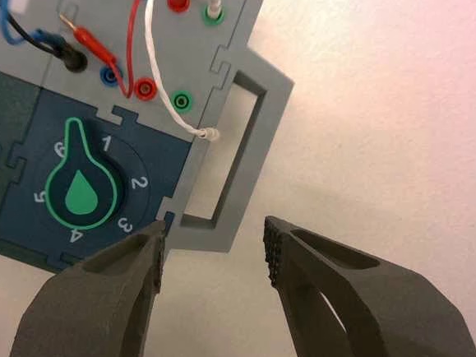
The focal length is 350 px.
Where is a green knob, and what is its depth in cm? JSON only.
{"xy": [81, 189], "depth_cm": 19.9}
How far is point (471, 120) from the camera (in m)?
0.306
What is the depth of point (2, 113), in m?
0.215
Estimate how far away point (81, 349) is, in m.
0.069
